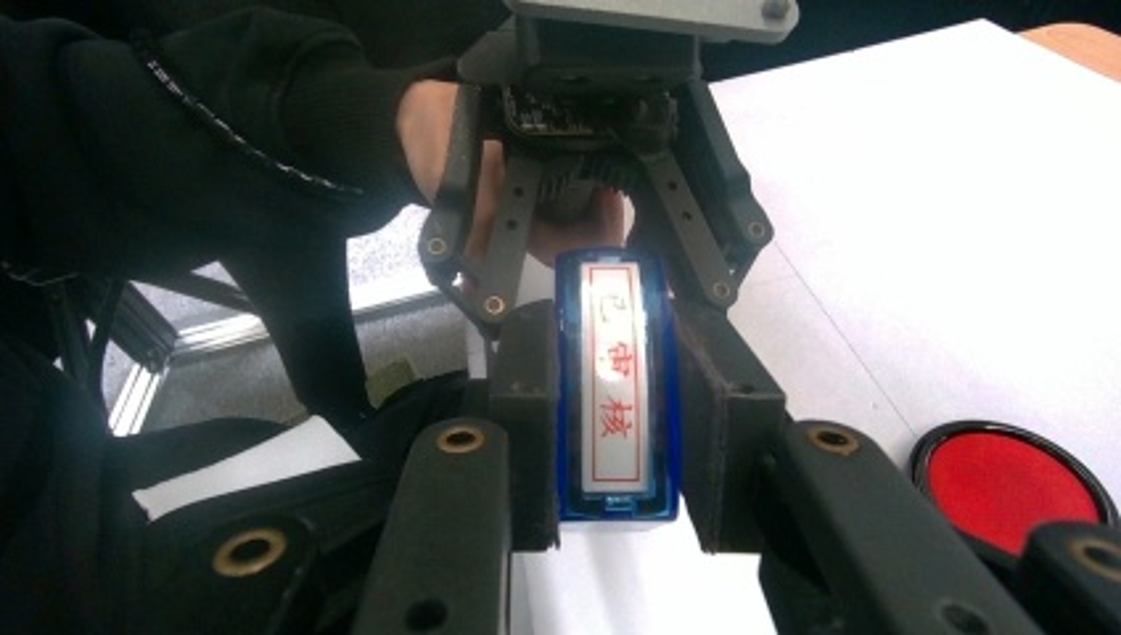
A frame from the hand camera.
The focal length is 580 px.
Operator: Depth reading at the red-lettered white label?
Options: 0.082 m | 0.268 m | 0.149 m
Robot: 0.082 m
Operator: Please, the length of the red-lettered white label?
Options: 0.035 m | 0.008 m | 0.016 m | 0.073 m
Robot: 0.035 m
